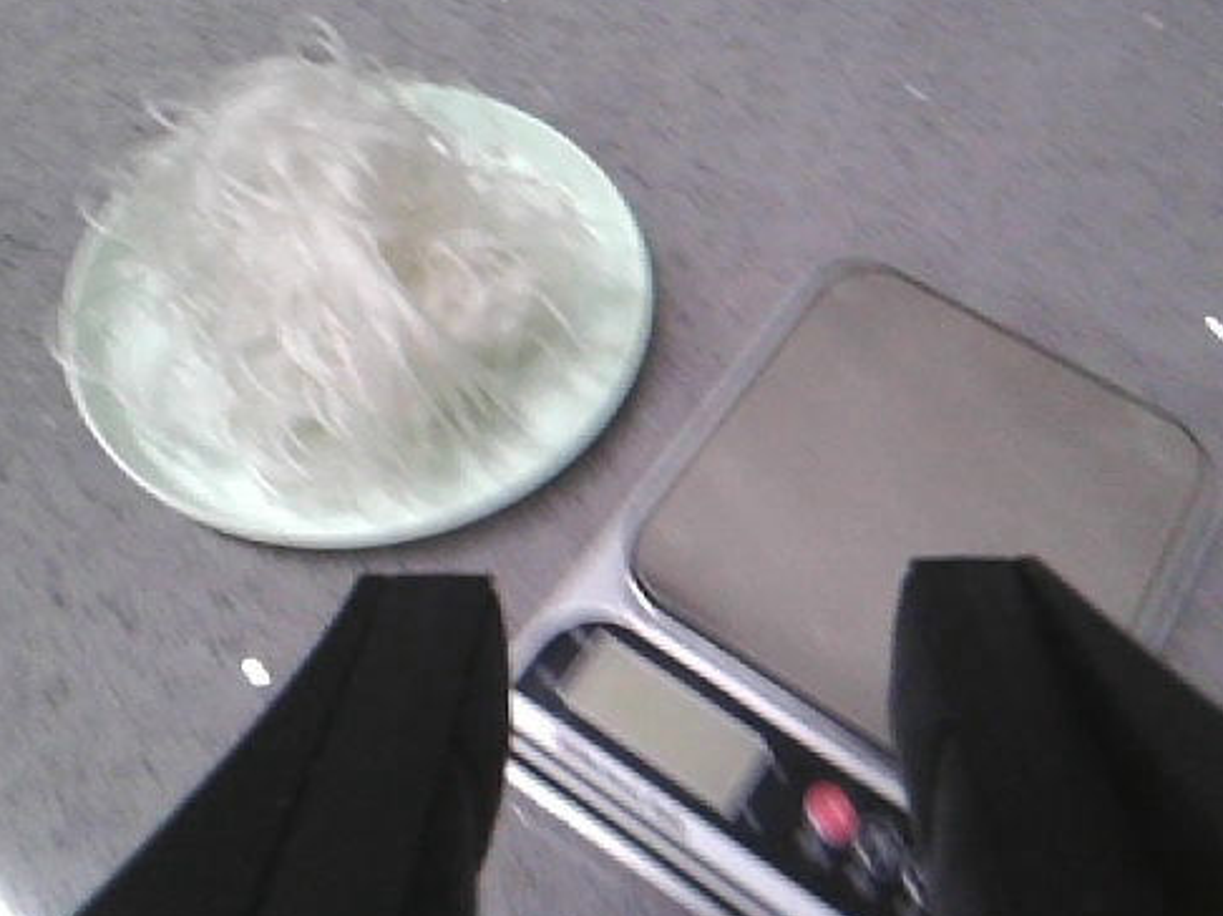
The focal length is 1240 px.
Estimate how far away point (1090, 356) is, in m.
0.443
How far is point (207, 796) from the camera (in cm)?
8.0
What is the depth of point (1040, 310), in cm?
45.2
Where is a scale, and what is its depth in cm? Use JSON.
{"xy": [698, 685], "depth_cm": 34.1}
